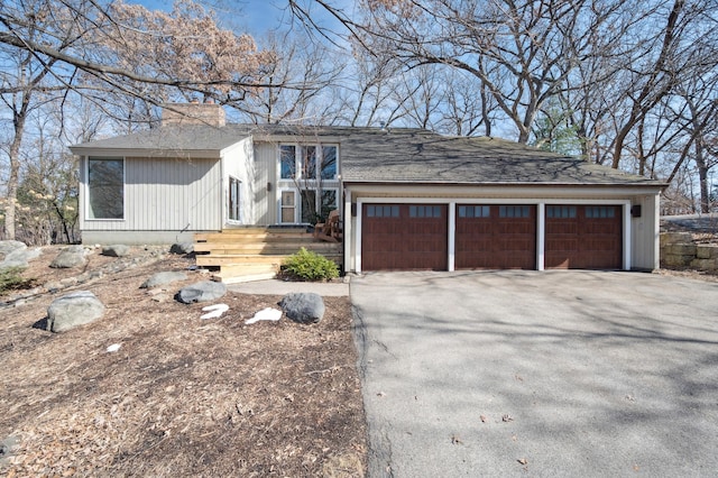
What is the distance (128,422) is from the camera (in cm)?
263

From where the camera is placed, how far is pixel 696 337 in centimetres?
416

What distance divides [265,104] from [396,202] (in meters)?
4.17

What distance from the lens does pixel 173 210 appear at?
34.6 ft

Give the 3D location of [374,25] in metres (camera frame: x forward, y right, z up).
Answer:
(4.45, 0.21, 2.90)

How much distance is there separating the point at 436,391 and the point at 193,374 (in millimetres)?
2394

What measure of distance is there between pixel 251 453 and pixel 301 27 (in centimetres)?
491

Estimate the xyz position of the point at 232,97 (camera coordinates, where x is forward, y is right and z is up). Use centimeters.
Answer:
(528, -203, 228)

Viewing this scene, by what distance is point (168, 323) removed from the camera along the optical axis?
14.7 feet

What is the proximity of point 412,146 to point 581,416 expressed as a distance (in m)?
10.1

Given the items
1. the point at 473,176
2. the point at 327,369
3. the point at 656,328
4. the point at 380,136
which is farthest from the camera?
the point at 380,136

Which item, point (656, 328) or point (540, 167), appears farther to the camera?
point (540, 167)

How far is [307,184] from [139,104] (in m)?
7.52

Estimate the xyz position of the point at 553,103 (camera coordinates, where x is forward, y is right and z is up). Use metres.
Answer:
(19.30, 11.46, 7.96)

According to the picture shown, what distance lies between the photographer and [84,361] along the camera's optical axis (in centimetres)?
361

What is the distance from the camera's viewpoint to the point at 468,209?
29.2 feet

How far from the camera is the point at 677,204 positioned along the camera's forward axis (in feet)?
57.8

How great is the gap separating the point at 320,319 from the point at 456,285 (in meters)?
3.50

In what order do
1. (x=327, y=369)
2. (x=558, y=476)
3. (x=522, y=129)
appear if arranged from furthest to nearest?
(x=522, y=129) → (x=327, y=369) → (x=558, y=476)

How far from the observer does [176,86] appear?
481 centimetres

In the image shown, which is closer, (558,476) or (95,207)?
(558,476)

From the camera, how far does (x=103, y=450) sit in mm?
2340
